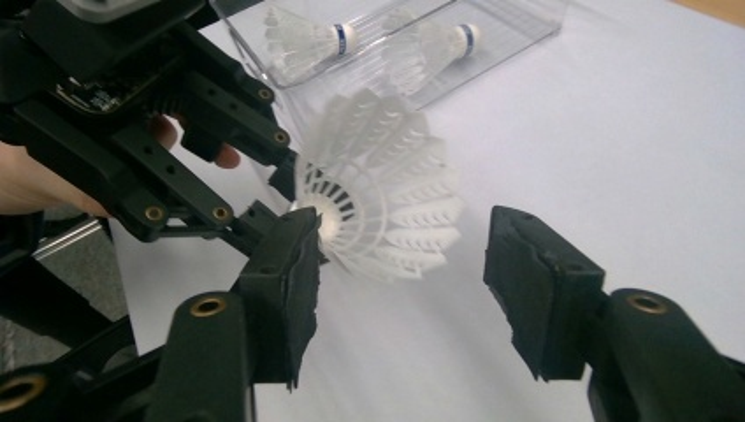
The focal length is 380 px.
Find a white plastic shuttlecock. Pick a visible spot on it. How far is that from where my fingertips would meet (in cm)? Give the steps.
Where the fingertips would meet: at (402, 233), depth ≈ 11.2 cm
White plastic shuttlecock: at (306, 43), depth ≈ 34.3 cm
Forward = object depth - fingertip depth = 34.3 - 11.2 = 23.1 cm
Right of the fingertips ≈ -6.8 cm
Down from the fingertips ≈ -15.8 cm
Distance = √(forward² + right² + down²) = √(23.1² + (-6.8)² + (-15.8)²) = 28.8 cm
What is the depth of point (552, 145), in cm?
27.0
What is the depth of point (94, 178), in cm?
12.4
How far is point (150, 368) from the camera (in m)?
0.062
